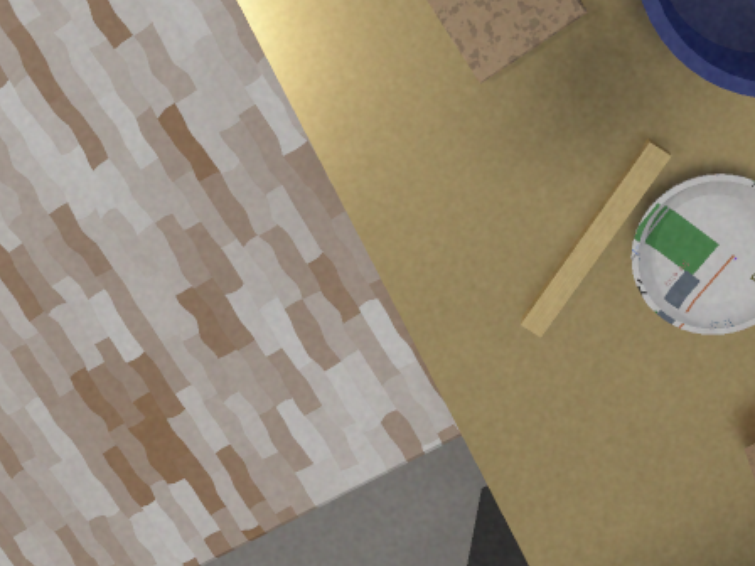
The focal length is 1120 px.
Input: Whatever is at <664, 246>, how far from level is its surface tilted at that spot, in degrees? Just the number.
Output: 1
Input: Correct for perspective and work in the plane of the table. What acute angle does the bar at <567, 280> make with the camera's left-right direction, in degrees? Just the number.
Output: 59
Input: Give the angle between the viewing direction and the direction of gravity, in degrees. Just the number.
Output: 19
